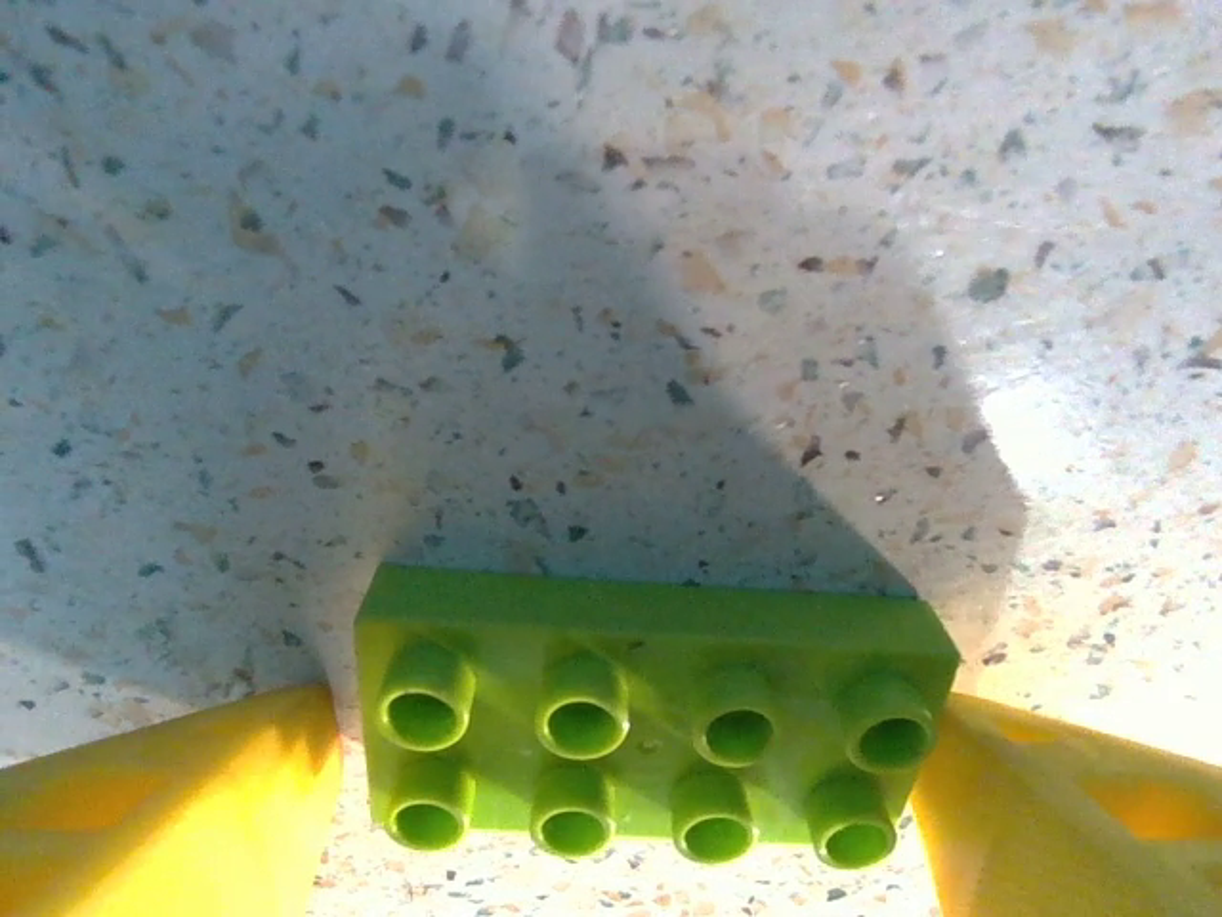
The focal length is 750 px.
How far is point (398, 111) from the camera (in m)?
0.062
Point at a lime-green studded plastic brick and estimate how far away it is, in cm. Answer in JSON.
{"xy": [569, 711], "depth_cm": 7.8}
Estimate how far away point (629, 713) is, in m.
0.081
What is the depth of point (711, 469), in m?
0.078
